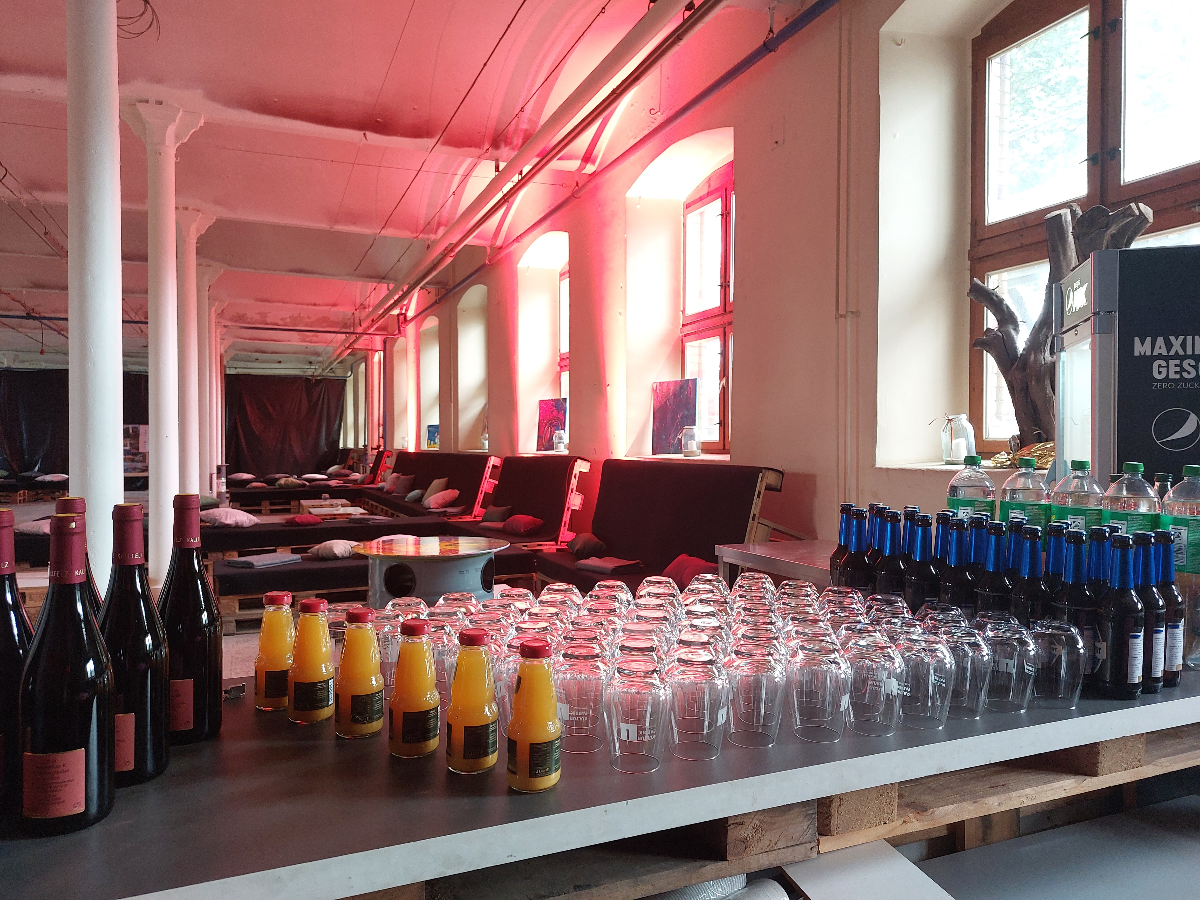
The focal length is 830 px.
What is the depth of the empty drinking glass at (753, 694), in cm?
106.7
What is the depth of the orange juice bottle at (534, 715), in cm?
90.3
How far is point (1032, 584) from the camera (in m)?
1.287
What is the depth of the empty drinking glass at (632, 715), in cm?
95.5
